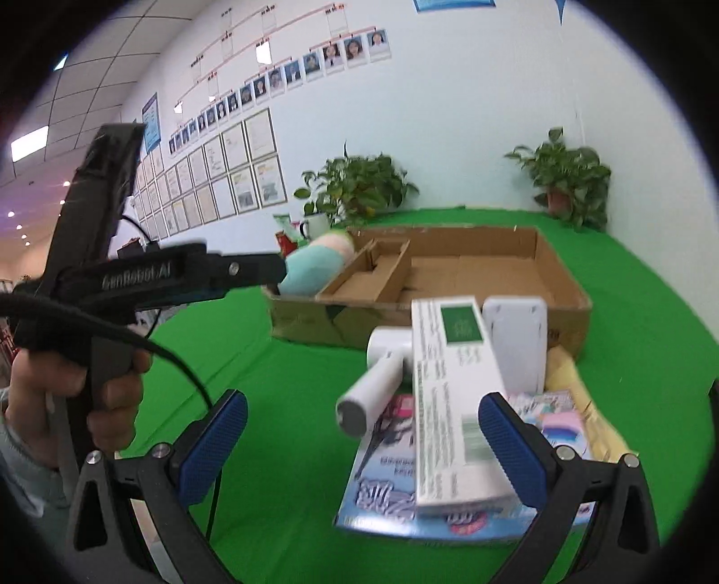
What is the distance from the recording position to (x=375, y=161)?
1098mm

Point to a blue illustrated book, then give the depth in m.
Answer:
(386, 489), 0.151 m

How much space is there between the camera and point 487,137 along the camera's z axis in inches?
36.48

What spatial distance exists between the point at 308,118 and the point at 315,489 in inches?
60.34

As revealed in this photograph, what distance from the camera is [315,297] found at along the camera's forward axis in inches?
14.62

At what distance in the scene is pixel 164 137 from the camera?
5.085ft

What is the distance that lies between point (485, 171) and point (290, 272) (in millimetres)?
1059

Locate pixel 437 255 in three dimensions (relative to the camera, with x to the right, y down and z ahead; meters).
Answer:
(0.164, -0.118, 0.576)

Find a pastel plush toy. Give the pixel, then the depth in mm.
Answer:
[315, 263], 392 mm

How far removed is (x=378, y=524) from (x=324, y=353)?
244 mm

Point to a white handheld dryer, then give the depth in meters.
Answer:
(373,386), 0.192 meters

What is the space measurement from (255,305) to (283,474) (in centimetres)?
39.4

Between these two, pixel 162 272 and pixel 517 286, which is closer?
pixel 162 272

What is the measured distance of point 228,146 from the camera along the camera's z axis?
1428mm

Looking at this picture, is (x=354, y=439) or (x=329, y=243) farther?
(x=329, y=243)

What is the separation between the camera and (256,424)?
0.846 ft

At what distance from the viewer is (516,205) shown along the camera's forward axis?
103.6 cm

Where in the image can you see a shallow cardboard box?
(561,274)

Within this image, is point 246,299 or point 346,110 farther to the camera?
point 346,110

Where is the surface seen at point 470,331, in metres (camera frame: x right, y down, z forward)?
(0.084, 0.017, 0.203)

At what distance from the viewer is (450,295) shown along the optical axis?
1.392 ft
